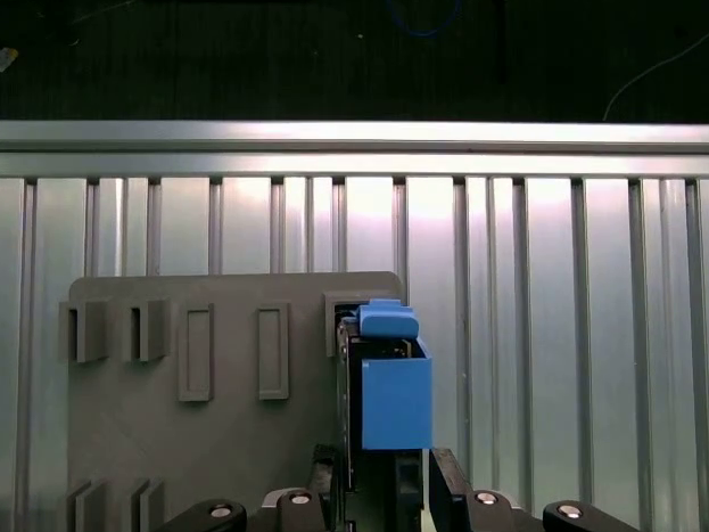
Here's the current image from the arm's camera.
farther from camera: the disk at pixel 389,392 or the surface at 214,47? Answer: surface at 214,47
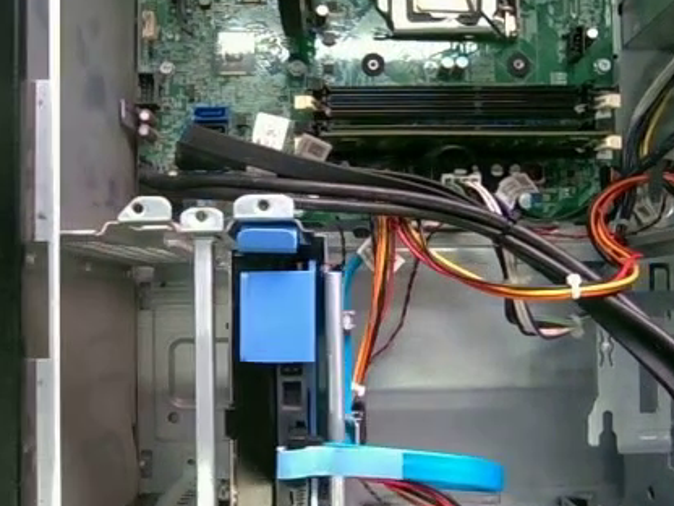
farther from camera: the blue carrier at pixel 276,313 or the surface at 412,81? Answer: surface at 412,81
